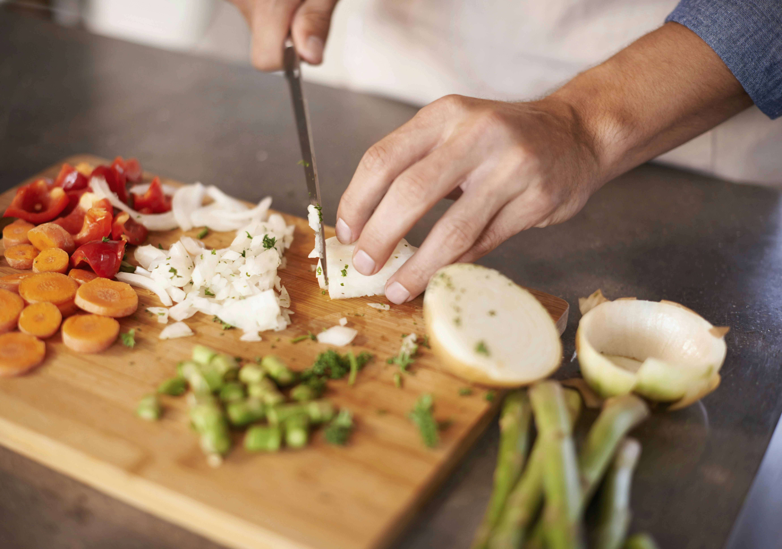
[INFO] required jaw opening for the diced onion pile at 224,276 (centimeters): 10.2
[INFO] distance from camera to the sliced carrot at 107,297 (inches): 19.3
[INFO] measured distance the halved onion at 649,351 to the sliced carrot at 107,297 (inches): 12.3
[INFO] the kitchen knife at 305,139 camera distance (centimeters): 53.2
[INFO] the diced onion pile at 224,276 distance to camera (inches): 20.2
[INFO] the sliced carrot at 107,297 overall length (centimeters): 3.7
